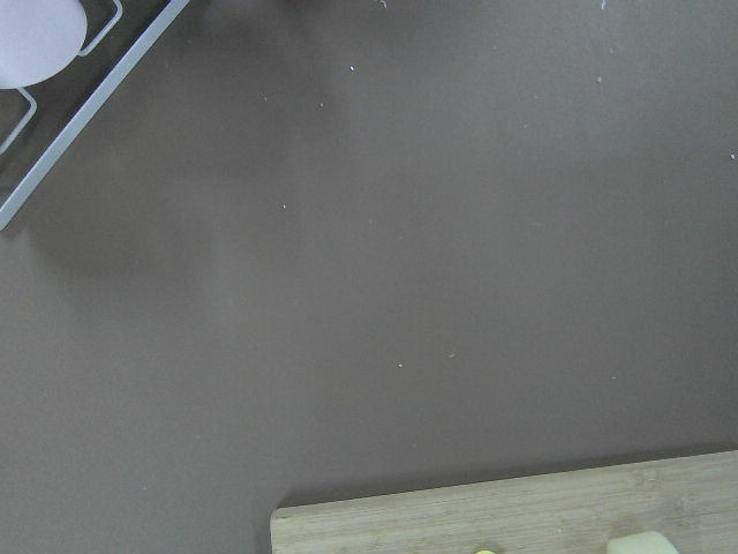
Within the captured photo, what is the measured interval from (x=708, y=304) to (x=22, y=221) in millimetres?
478

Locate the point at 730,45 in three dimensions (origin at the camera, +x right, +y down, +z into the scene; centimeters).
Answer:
(27.5, -17.9, 40.6)

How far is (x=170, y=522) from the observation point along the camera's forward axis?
13.53 inches

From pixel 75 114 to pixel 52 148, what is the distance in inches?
1.08

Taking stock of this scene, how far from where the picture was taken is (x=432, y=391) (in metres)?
0.364

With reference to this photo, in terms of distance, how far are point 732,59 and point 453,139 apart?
227mm

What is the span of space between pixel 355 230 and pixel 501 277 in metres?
0.107

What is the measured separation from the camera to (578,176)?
38.6 cm

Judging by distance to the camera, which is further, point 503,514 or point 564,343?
point 564,343

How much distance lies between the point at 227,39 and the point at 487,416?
1.044 ft

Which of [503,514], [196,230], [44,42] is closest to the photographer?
[44,42]

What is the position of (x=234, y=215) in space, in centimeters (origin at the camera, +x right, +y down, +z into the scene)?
(-9.2, -4.4, 36.7)

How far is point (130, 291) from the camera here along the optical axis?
1.171 feet

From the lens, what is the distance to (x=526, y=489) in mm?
344

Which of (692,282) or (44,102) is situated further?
(692,282)

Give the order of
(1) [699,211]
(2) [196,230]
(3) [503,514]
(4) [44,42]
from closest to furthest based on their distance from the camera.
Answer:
(4) [44,42] < (3) [503,514] < (2) [196,230] < (1) [699,211]

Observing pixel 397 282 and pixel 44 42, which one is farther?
pixel 397 282

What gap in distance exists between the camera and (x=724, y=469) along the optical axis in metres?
0.355

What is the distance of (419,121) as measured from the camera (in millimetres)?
382

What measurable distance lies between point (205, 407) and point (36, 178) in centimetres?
19.0

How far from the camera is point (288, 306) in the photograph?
363 mm

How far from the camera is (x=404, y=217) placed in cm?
37.5

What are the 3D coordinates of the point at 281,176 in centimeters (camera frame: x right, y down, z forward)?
(-6.1, -7.2, 37.2)
